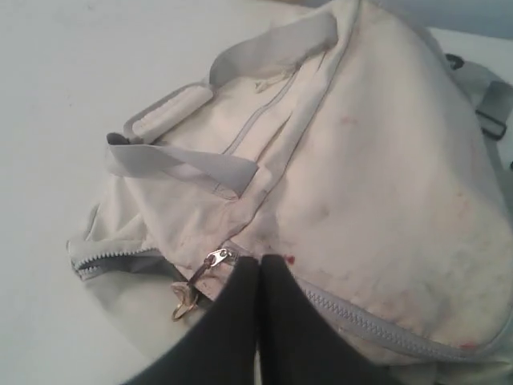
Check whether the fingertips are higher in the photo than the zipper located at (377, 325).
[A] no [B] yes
B
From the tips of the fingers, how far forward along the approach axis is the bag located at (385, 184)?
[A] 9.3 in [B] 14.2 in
A
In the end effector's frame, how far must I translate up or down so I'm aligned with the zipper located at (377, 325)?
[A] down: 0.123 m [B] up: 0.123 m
A
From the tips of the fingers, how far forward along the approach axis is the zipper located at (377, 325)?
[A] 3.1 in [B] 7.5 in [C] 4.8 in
C
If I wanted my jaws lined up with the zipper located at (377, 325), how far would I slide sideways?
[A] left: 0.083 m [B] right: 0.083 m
B
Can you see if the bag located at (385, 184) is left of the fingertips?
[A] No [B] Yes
A
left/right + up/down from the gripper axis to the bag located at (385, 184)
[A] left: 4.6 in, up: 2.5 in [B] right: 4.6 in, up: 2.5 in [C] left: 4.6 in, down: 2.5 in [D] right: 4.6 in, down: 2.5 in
D
